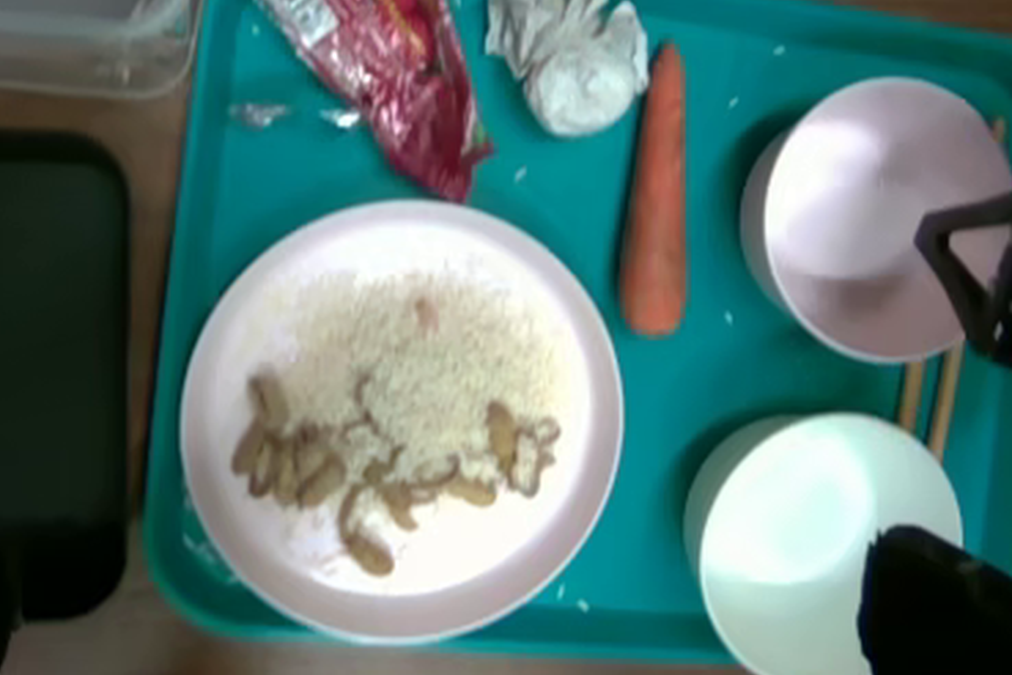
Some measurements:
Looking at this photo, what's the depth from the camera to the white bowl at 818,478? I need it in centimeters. About 39.8 centimeters.
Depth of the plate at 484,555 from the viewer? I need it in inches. About 15.4 inches.
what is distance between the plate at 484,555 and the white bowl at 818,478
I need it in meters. About 0.154 meters.
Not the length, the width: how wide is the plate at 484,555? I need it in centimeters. About 18.6 centimeters.
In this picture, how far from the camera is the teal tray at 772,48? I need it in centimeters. About 41.5 centimeters.
